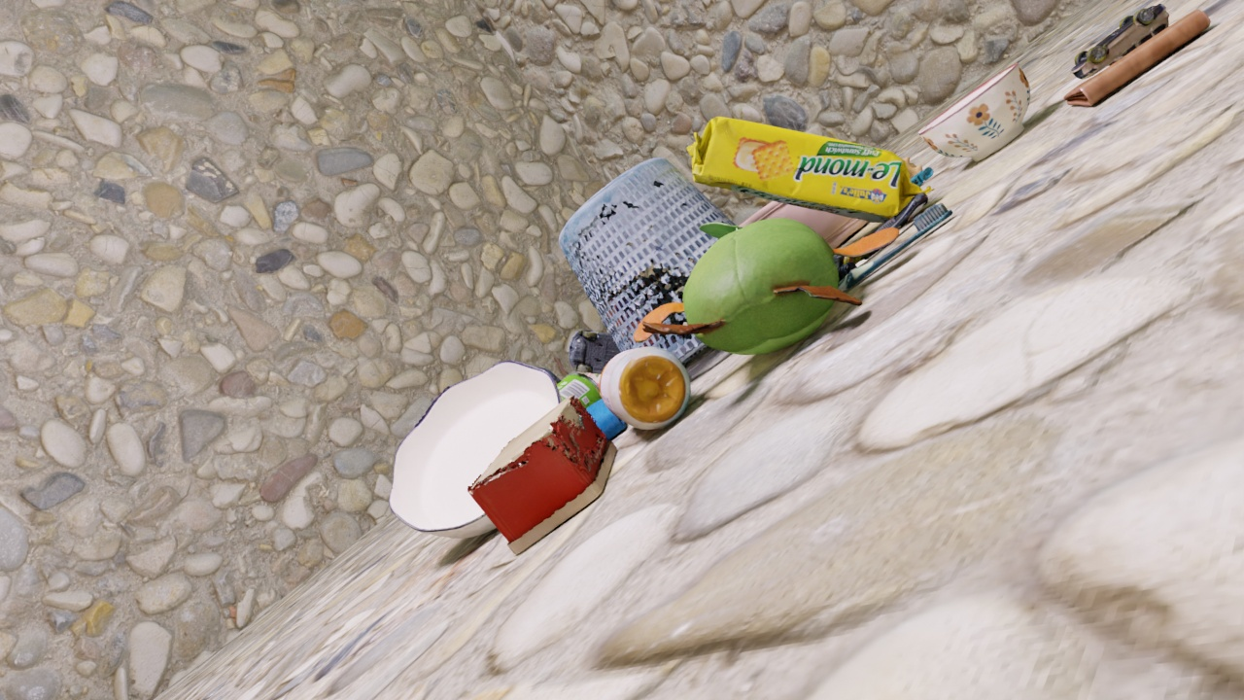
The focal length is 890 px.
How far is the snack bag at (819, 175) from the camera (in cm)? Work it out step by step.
Edge pixels: (690, 144), (921, 194)
Actual size ≈ 24.6 cm
Apparent size = √((921 - 690)² + (194 - 144)²) = 236 px
Depth = focal length × actual size / apparent size = 890 × 24.6 / 236 = 92.8 cm
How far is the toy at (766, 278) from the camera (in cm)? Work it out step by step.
Edge pixels: (634, 339), (897, 229)
Actual size ≈ 22.5 cm
Apparent size = √((897 - 634)² + (339 - 229)²) = 285 px
Depth = focal length × actual size / apparent size = 890 × 22.5 / 285 = 70.3 cm
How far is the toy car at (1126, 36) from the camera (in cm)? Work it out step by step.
Edge pixels: (1072, 72), (1165, 9)
Actual size ≈ 10.7 cm
Apparent size = √((1165 - 1072)² + (72 - 9)²) = 112 px
Depth = focal length × actual size / apparent size = 890 × 10.7 / 112 = 85.0 cm
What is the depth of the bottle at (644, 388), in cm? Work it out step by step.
Edge pixels: (599, 388), (690, 388)
Actual size ≈ 8.2 cm
Apparent size = 690 - 599 = 91 px
Depth = focal length × actual size / apparent size = 890 × 8.2 / 91 = 80.2 cm
